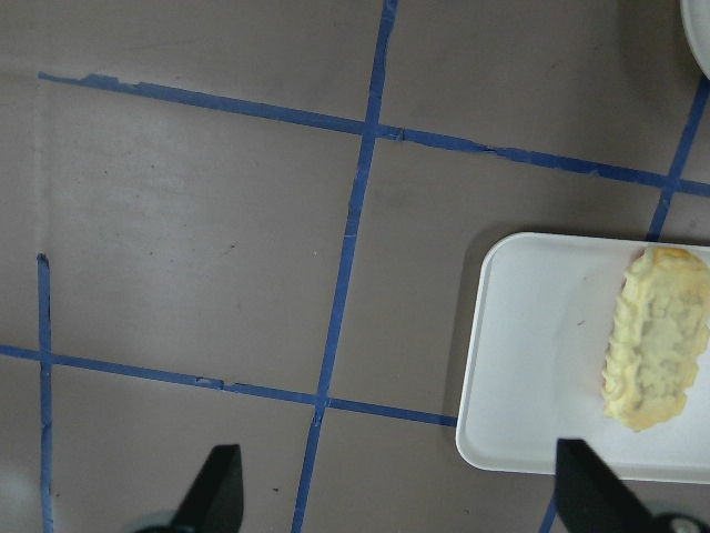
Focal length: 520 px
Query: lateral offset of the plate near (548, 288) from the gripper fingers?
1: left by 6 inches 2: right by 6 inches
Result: 2
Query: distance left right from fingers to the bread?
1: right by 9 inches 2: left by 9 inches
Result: 1
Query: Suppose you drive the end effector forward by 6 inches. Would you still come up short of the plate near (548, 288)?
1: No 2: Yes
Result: 2
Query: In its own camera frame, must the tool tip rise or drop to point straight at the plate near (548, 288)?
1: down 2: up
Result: 2
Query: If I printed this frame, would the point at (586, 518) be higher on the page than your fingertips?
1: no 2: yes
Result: 1
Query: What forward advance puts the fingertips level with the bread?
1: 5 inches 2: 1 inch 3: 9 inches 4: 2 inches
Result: 3
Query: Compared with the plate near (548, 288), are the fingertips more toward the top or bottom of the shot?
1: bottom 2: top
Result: 1
